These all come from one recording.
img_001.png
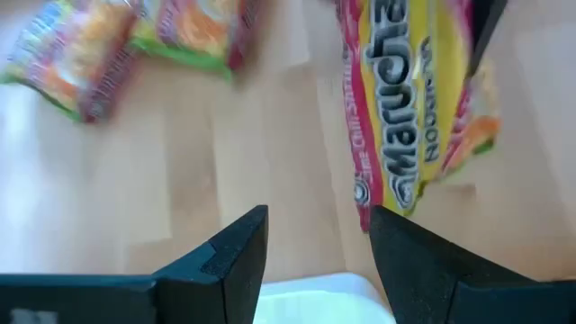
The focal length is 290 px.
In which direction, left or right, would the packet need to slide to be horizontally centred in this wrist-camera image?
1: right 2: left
1

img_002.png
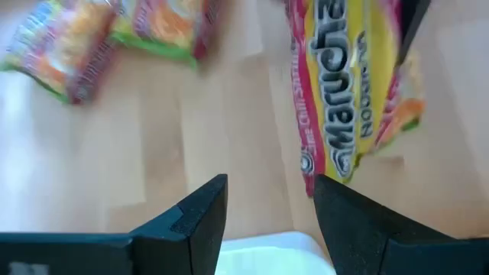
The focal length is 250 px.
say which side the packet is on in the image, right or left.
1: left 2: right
1

